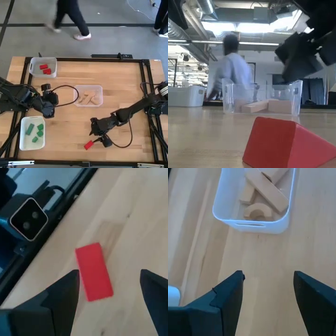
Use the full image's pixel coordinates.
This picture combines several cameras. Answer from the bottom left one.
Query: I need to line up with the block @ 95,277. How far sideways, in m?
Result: 0.015 left
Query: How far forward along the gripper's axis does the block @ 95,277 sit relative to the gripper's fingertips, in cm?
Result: 4.6
